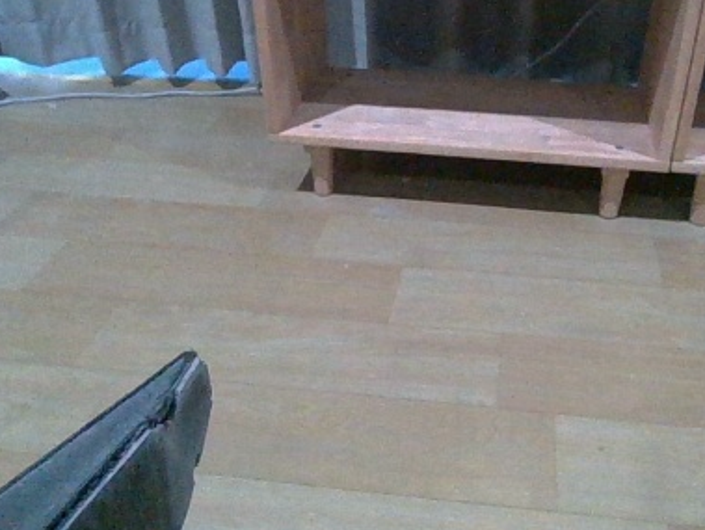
Along the camera's viewing axis, point (692, 138) is 1.079 metres out.
The estimated depth of point (585, 333) from the camera is 0.917 metres.
The camera sees point (382, 521) at a depth of 0.722 metres.
